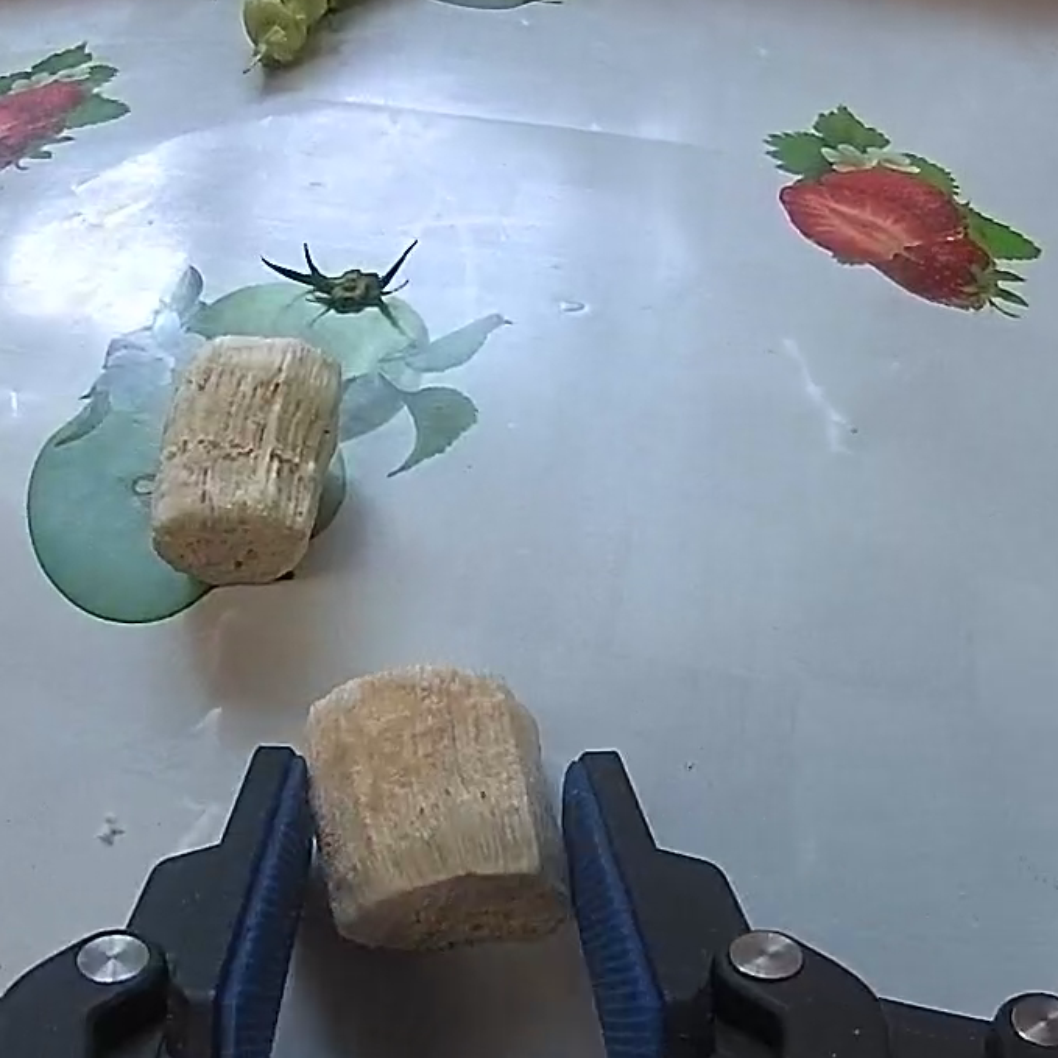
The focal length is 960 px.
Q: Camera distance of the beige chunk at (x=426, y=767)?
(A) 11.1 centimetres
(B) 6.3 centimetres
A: (A) 11.1 centimetres
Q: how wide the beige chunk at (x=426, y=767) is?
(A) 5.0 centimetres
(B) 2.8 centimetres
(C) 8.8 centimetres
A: (B) 2.8 centimetres
